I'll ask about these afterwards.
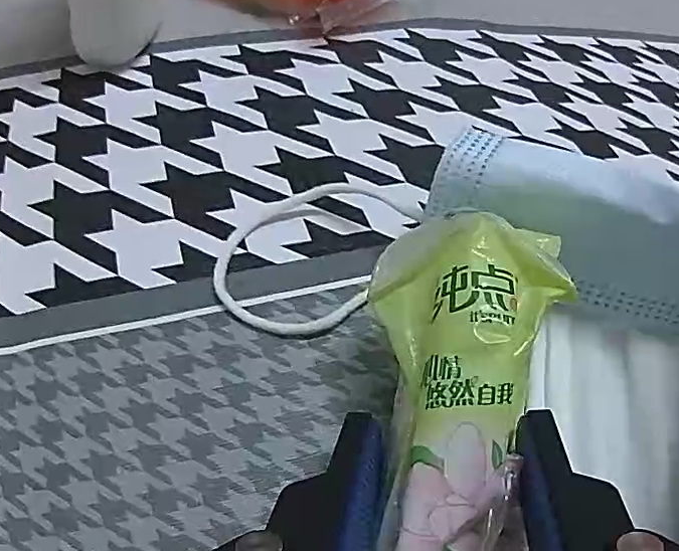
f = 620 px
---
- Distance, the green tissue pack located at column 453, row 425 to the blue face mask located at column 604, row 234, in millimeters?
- 66 mm.
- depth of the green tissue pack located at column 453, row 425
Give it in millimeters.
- 99 mm.
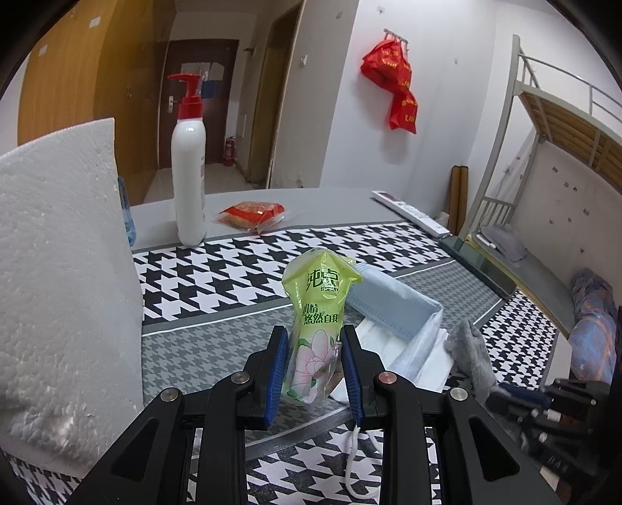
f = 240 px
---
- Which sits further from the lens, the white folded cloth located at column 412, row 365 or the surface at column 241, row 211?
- The surface at column 241, row 211.
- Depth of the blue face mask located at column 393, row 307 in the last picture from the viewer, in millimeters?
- 191 mm.
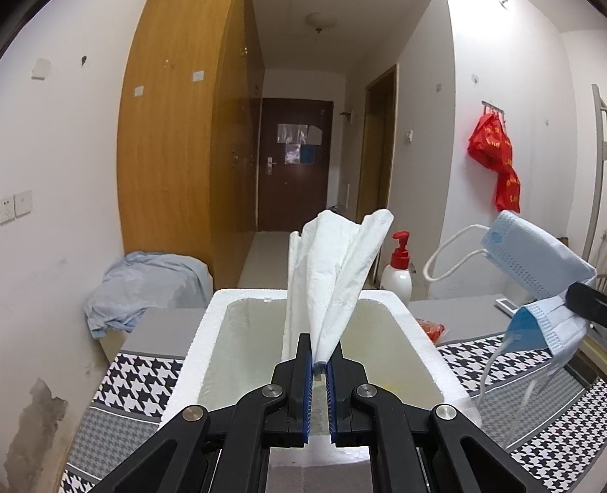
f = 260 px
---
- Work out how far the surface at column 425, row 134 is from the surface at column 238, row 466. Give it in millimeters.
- 1806 mm.
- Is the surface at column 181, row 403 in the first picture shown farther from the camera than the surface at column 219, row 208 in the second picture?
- No.
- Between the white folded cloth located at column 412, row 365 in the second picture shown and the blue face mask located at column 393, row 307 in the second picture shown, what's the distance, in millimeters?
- 64 mm.
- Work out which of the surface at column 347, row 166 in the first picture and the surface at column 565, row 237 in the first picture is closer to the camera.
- The surface at column 565, row 237 in the first picture.
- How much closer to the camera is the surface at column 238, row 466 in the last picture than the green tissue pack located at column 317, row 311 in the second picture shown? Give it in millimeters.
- 63 mm.
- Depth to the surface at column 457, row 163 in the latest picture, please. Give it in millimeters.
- 1189 mm.
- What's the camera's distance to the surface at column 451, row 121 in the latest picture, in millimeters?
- 1153 mm.
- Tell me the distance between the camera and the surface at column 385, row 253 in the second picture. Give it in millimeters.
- 322 mm.
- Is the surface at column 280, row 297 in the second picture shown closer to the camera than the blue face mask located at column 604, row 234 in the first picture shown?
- No.
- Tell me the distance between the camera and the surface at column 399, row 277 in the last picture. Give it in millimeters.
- 343 mm.
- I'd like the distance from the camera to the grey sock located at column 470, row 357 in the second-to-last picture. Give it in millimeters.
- 165 mm.
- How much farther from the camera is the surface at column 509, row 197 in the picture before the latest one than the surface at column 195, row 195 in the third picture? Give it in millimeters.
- 285 mm.
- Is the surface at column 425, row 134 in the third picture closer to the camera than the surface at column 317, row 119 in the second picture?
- No.
